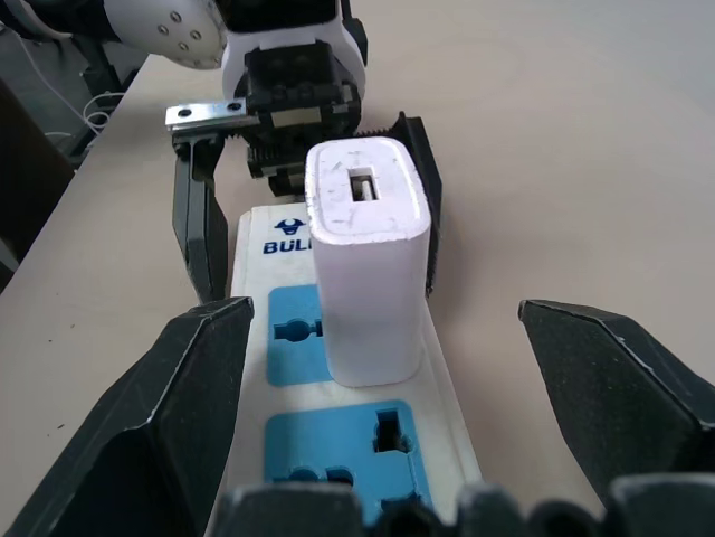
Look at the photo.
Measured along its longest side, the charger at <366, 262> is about 6.3 cm.
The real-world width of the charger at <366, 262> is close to 2.3 cm.
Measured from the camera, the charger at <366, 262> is 9.0 cm away.
